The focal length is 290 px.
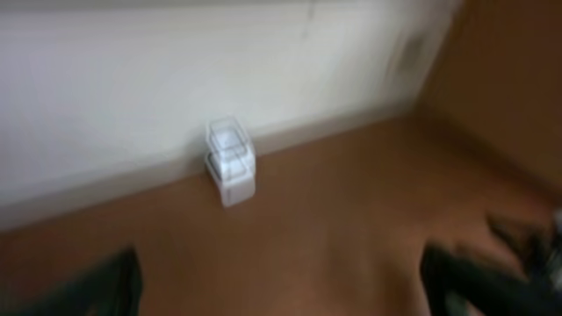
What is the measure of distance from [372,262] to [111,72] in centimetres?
63.1

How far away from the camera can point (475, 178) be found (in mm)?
825

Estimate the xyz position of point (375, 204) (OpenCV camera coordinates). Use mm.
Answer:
(230, 114, 704)

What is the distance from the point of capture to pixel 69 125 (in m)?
0.546

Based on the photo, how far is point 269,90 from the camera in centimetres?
73.7

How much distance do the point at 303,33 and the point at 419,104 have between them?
661 mm

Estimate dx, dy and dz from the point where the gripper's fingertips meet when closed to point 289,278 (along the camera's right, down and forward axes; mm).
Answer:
(14, 195, 448)

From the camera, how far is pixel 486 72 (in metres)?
0.888

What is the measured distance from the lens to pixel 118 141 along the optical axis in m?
0.618

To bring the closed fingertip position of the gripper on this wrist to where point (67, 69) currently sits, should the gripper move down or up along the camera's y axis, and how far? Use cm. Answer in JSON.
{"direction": "up", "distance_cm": 18.8}

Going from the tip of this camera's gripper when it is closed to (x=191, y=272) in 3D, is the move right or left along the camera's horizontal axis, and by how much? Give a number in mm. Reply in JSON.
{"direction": "left", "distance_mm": 168}

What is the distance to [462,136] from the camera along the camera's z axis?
985 millimetres

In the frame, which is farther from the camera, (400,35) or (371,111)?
(371,111)

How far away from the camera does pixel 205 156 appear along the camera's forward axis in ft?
2.274

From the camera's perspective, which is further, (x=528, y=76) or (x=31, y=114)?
(x=528, y=76)

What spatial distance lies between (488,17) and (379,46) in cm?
34.2

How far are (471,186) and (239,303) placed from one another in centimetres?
69.9

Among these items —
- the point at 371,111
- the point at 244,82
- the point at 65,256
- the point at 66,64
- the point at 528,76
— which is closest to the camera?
the point at 66,64

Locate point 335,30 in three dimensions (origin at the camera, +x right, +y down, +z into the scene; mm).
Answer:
(132, -324, 715)

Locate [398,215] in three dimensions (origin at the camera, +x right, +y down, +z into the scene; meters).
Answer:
(0.280, 0.137, 0.689)

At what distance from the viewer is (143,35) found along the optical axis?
511mm

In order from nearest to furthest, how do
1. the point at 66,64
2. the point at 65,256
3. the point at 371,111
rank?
the point at 66,64 < the point at 65,256 < the point at 371,111

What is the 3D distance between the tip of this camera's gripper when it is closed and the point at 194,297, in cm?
47.9

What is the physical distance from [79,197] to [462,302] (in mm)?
738

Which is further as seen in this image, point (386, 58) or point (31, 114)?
point (386, 58)

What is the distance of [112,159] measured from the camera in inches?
25.23

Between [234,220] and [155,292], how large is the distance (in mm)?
199
